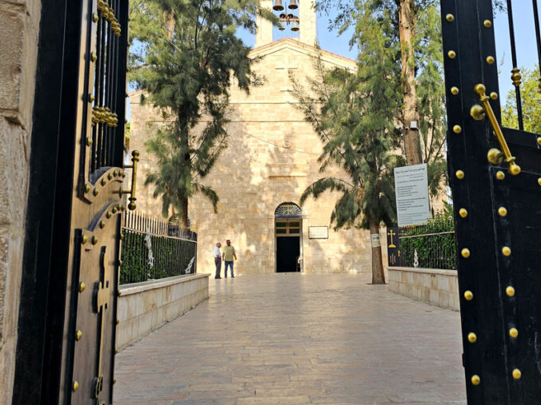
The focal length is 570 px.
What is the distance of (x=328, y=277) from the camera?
22858 millimetres

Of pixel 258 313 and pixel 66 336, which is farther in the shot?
pixel 258 313

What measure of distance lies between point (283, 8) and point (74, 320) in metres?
25.7

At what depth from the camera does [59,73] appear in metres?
2.01

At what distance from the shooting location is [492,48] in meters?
2.28

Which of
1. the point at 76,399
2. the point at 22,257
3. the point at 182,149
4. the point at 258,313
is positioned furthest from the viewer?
the point at 182,149

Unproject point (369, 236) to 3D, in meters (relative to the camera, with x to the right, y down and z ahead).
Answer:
(4.43, 1.49, 25.39)

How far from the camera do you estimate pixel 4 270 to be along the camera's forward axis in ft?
5.74

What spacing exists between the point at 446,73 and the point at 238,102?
25.2 metres

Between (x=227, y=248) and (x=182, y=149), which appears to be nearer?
(x=182, y=149)

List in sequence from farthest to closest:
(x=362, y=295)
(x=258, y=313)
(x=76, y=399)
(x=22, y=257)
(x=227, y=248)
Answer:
(x=227, y=248) > (x=362, y=295) > (x=258, y=313) > (x=76, y=399) > (x=22, y=257)

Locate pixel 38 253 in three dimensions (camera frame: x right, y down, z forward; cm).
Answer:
(-77, 17, 194)

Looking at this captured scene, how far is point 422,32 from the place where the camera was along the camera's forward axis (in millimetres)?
12639

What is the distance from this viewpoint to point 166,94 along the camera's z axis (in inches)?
646

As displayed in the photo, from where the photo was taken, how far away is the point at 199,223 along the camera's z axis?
26.2 meters

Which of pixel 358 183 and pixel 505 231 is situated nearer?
pixel 505 231

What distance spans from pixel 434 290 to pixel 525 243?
8847 millimetres

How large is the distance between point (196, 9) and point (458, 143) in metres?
16.2

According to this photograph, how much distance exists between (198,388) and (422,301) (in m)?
8.03

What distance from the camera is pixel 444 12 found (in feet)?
7.43

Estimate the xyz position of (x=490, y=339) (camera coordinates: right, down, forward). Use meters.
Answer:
(0.81, 0.50, 2.10)

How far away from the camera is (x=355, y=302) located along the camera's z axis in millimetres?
11694

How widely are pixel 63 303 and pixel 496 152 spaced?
1.67 meters
